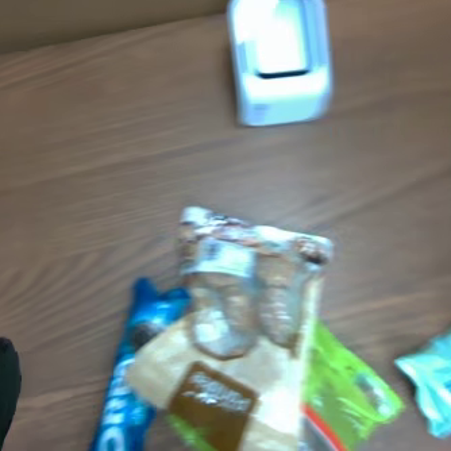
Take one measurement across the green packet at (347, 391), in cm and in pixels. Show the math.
True span ≈ 9.1 cm
Edges: (305, 385), (400, 399)
Apparent span = √((400 − 305)² + (399 − 385)²) = 96 px
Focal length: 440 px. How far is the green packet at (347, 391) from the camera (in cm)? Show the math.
Distance from the camera = focal length × true span / apparent span = 440 × 9.1 / 96 = 41.7 cm
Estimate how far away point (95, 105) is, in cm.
49.9
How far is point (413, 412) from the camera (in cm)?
43.2
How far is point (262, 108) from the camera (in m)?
0.466
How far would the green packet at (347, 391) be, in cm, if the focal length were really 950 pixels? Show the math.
Distance from the camera = focal length × true span / apparent span = 950 × 9.1 / 96 = 90.1 cm
